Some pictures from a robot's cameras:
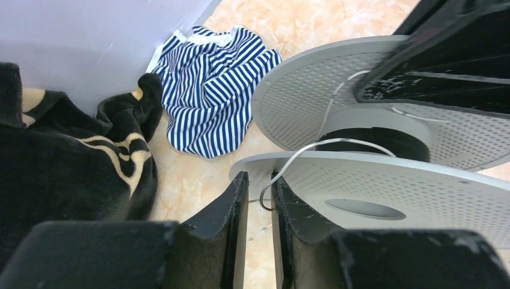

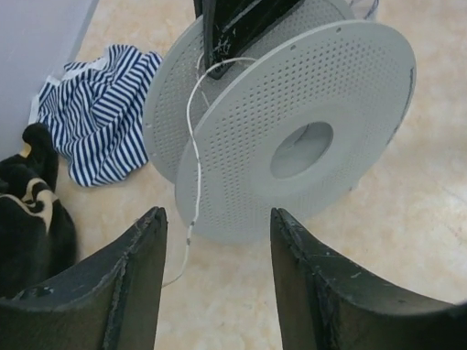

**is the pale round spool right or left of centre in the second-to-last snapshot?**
right

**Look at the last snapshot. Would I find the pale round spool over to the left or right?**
right

